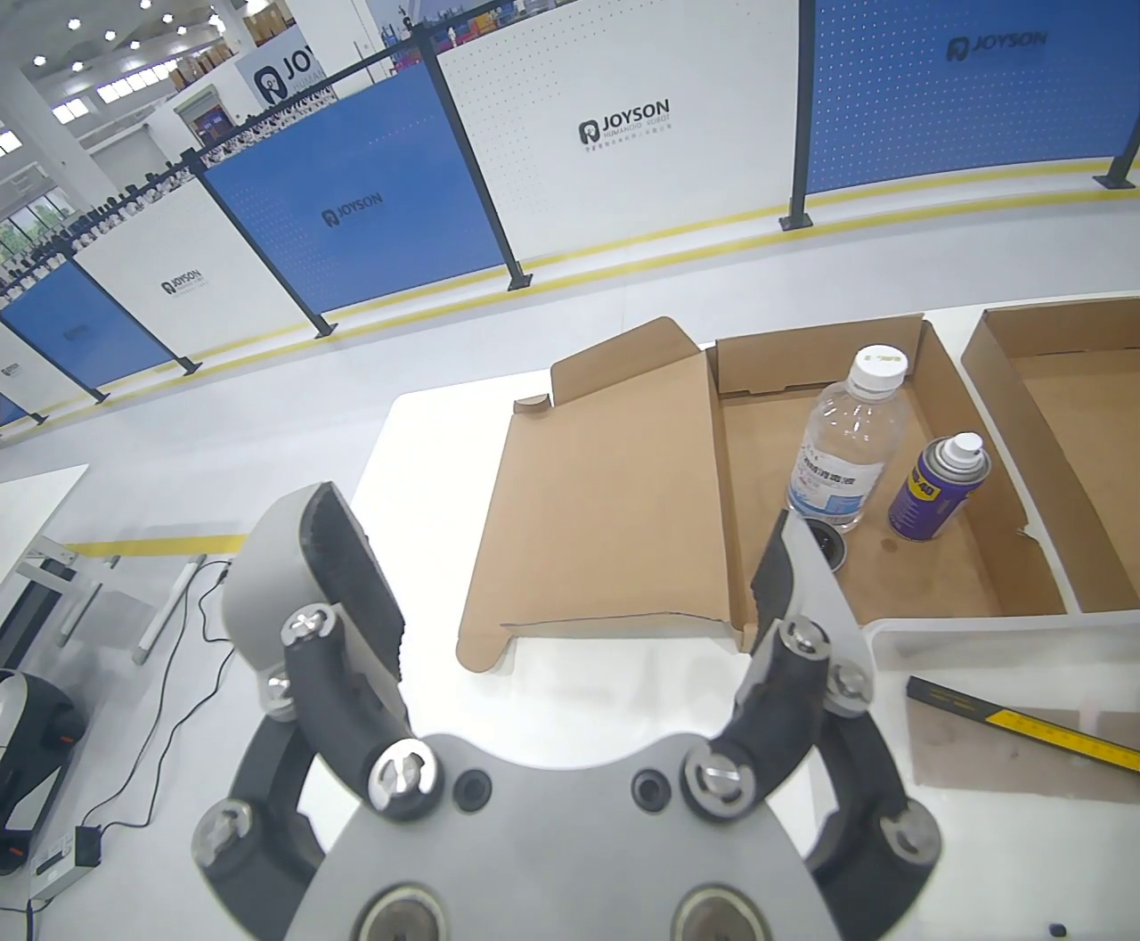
The spray can is approximately 45 millimetres in width.
The camera is separated from the spray can by 291 millimetres.
